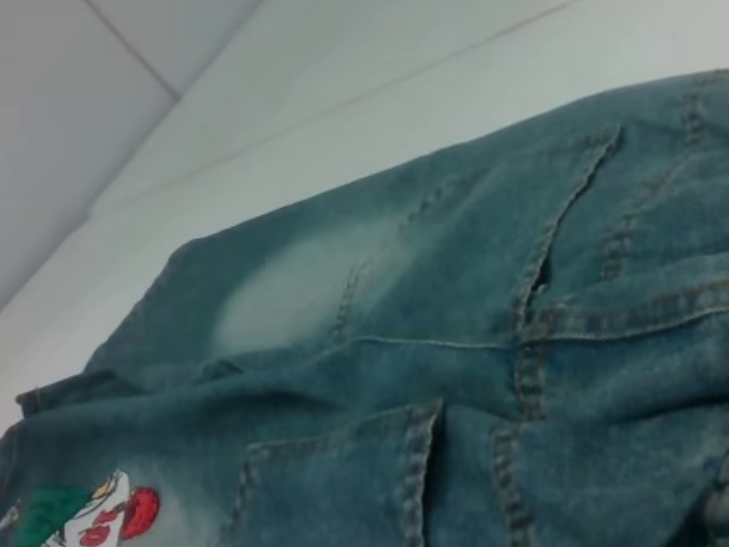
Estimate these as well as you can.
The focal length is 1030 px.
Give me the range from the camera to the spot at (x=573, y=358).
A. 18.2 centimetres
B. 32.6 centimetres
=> B. 32.6 centimetres
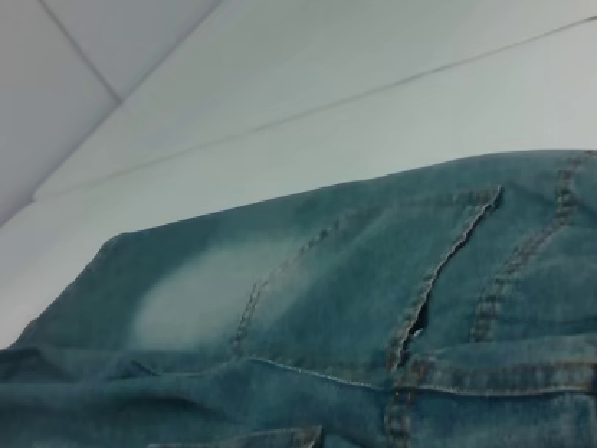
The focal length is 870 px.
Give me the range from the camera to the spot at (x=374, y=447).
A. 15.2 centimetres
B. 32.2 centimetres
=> B. 32.2 centimetres
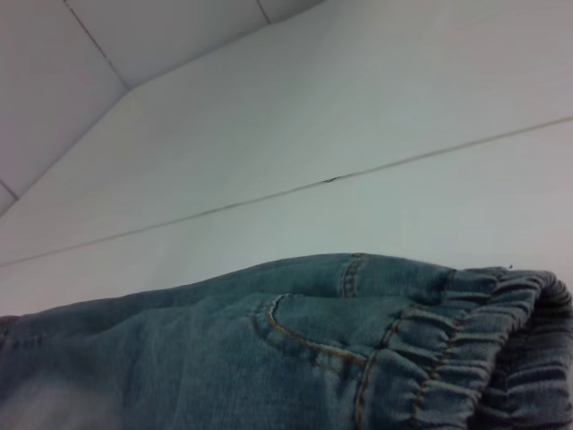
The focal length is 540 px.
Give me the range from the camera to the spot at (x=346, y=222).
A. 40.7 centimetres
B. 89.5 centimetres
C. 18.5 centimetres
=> A. 40.7 centimetres
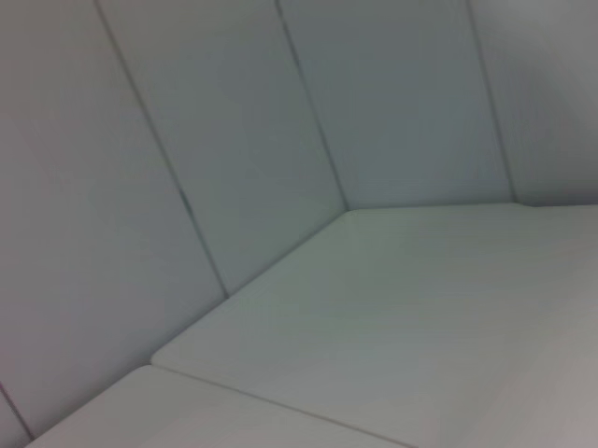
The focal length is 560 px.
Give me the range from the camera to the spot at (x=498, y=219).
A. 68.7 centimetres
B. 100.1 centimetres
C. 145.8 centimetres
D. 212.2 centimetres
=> B. 100.1 centimetres
